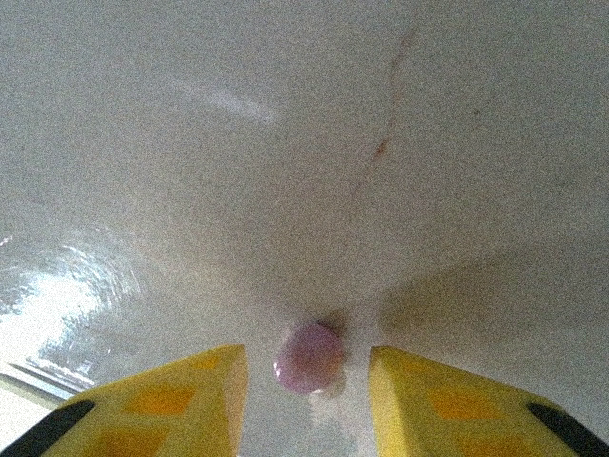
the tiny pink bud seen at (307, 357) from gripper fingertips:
0.5 cm
